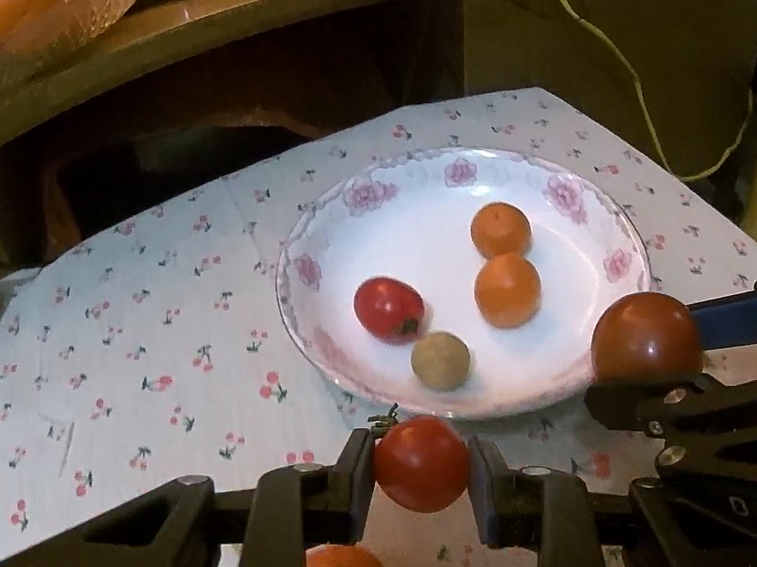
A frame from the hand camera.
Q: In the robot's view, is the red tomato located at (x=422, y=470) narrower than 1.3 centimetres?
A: no
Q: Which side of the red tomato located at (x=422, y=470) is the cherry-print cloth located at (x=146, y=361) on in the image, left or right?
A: left
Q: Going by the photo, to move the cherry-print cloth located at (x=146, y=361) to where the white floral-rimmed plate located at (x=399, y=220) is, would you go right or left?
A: right
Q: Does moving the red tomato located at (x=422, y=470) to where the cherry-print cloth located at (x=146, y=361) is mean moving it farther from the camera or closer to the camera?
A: farther
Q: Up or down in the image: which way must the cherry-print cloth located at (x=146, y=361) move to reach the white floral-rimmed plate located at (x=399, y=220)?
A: up
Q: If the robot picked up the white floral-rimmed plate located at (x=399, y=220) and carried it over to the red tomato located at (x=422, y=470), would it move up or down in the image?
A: down
